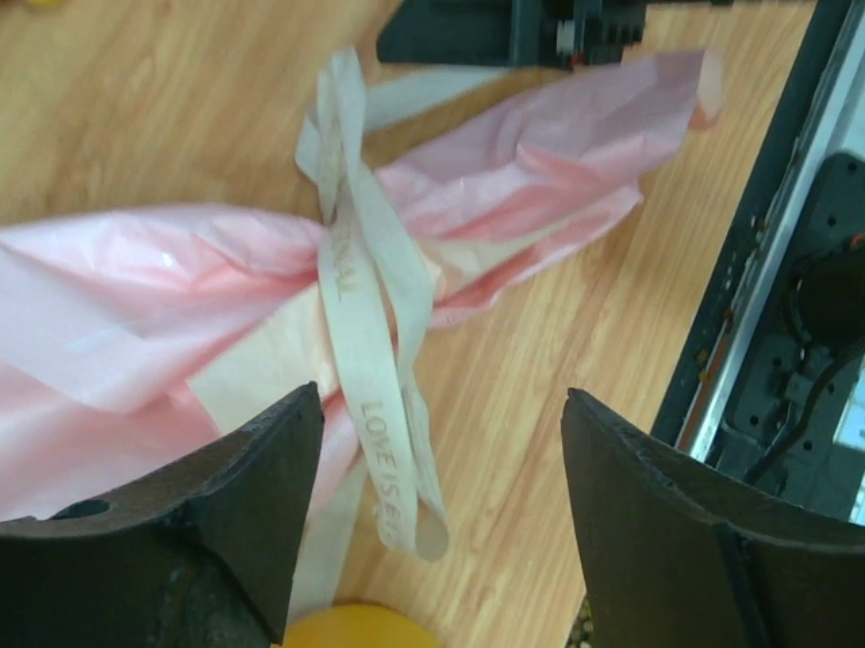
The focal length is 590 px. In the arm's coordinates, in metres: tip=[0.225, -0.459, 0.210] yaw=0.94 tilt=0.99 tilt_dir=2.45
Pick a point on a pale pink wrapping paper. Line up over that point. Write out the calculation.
Pale pink wrapping paper: at (41, 334)
Where the gripper would land: (408, 391)
Gap right in the image ≈ -0.157 m
Gap up in the image ≈ 0.022 m
Image right, in the arm's axes = (cos(yaw), sin(yaw)) = (cos(0.94), sin(0.94)) = (0.590, 0.808)
Image up, in the arm's axes = (-sin(yaw), cos(yaw)) = (-0.808, 0.590)
Move = gap right × image right + gap up × image up = -0.157 × (0.590, 0.808) + 0.022 × (-0.808, 0.590) = (-0.110, -0.114) m
Target = tip + move = (0.225, -0.459) + (-0.110, -0.114) = (0.115, -0.573) m
Distance to move = √((-0.110)² + (-0.114)²) = 0.158 m
Lined up already (within 0.02 m)? 0.158 ≥ 0.02, so no
